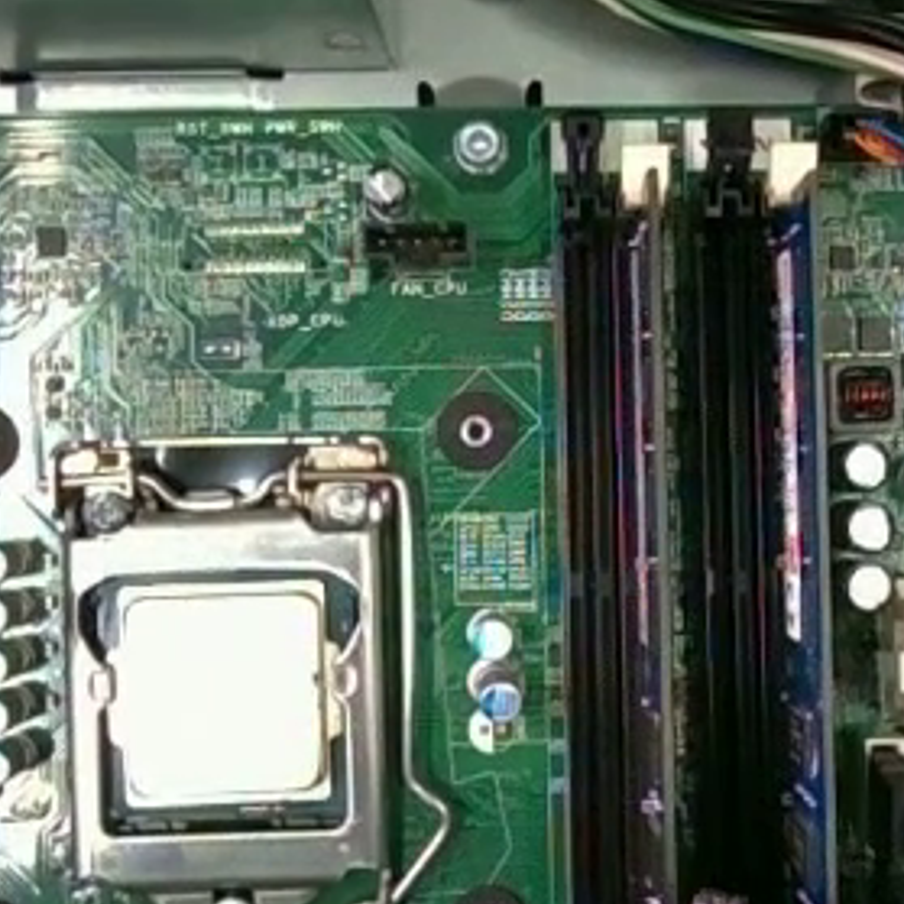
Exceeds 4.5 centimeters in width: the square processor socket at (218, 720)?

No.

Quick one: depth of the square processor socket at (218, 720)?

Roughly 18.9 centimeters.

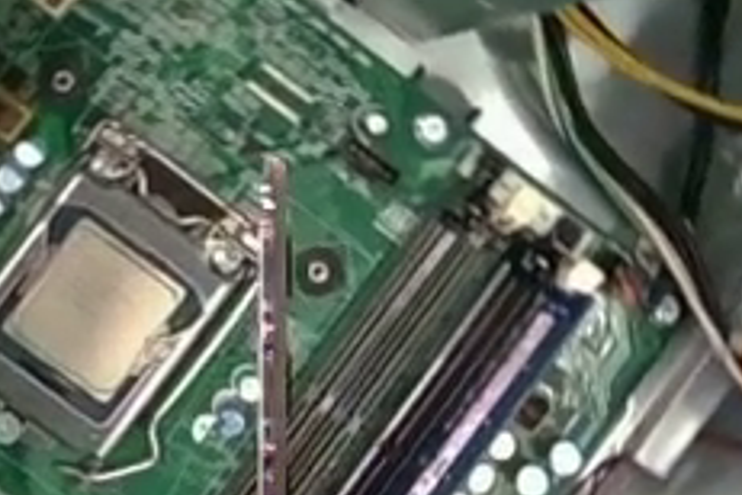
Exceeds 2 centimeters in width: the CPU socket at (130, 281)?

Yes.

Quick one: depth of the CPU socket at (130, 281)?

Roughly 29.5 centimeters.

